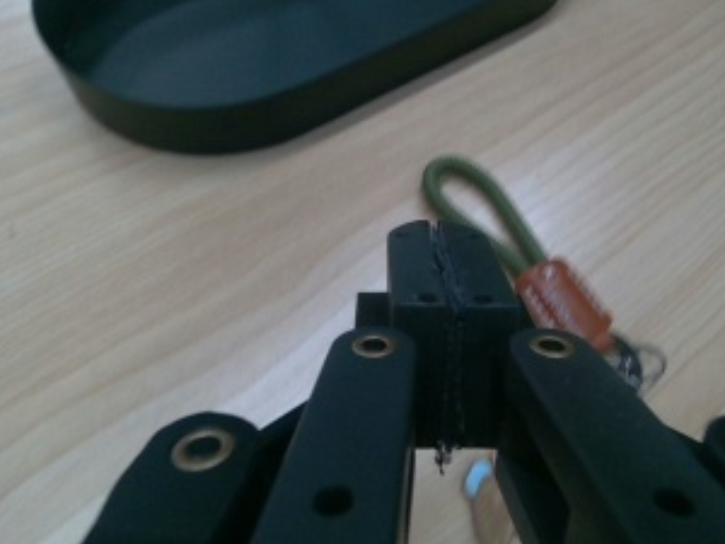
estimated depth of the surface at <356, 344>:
8 cm
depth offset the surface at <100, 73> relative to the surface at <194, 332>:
6 cm
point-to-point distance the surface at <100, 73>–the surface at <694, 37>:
32 cm
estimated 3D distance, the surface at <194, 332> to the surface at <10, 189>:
11 cm
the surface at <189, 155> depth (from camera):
24 cm
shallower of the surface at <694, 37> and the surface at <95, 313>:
The surface at <95, 313>
